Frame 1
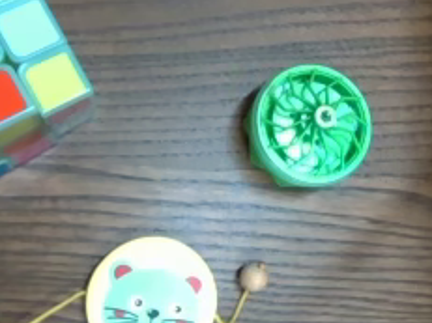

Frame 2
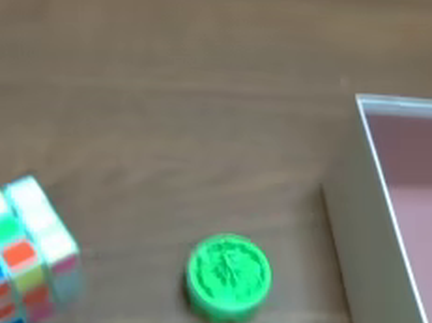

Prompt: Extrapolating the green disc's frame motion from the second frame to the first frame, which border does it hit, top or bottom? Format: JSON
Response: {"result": "top"}

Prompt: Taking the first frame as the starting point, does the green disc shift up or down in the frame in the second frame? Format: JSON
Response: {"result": "down"}

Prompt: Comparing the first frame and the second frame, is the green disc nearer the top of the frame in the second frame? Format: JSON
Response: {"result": "no"}

